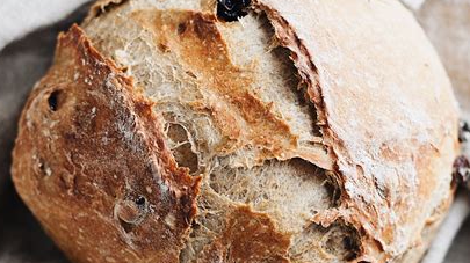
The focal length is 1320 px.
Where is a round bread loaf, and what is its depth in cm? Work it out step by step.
Position in the image: (243, 151)
Opposite edges: (16, 147), (455, 154)
Size in pixels = √((455 − 16)² + (154 − 147)²) = 439 px
Real size ≈ 20.5 cm
Distance = focal length × real size / size in pixels = 1320 × 20.5 / 439 = 61.6 cm
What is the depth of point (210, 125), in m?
0.607
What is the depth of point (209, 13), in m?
0.617
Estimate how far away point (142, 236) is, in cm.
61.5
